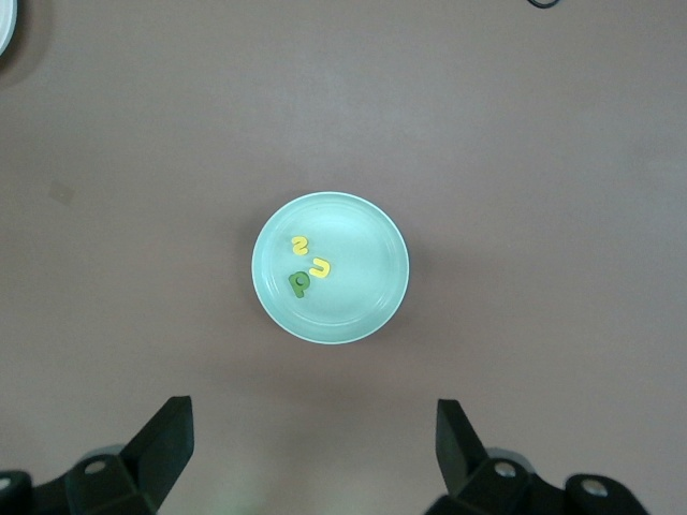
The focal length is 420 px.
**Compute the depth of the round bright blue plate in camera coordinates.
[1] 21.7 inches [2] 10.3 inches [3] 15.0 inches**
1

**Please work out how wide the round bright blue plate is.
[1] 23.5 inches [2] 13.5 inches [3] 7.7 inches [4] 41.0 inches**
3

